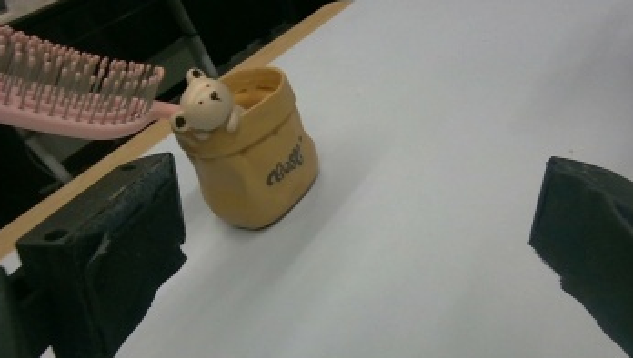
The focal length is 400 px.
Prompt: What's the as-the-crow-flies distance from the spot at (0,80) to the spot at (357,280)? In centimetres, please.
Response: 18

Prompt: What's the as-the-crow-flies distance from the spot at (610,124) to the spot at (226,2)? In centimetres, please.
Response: 231

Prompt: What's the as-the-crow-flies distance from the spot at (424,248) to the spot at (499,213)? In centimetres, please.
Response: 5

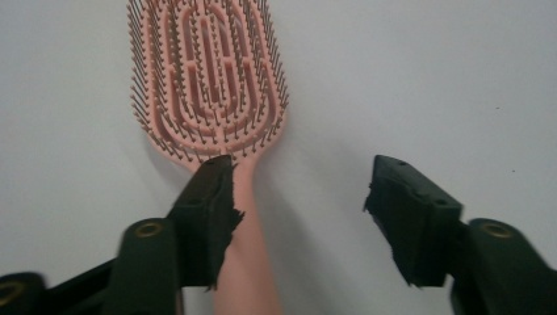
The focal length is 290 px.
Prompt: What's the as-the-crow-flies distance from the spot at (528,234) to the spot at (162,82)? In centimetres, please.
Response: 21

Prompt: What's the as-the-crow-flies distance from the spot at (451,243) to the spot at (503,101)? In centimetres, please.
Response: 16

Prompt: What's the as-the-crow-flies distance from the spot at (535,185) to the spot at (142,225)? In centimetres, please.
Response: 20

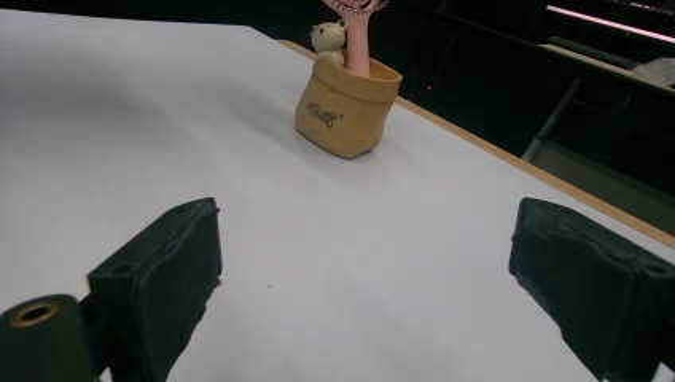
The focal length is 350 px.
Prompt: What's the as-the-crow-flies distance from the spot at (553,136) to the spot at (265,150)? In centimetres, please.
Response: 157

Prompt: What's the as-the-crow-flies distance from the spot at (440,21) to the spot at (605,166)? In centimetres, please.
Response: 93

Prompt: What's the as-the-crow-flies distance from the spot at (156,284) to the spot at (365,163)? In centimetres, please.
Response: 27

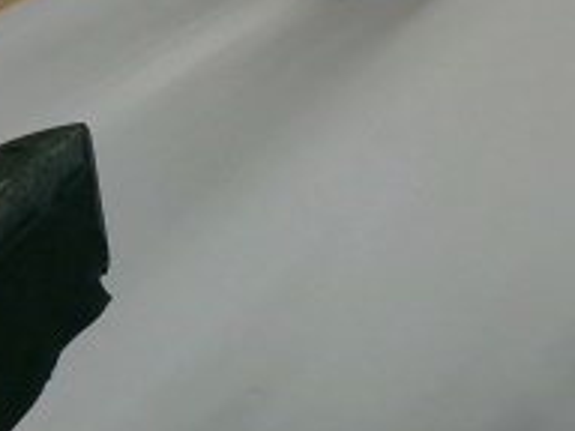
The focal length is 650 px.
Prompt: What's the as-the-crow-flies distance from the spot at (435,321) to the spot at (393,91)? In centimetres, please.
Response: 10

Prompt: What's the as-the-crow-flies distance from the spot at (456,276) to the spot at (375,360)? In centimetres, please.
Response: 3

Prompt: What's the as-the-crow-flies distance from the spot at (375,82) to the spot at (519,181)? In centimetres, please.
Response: 8

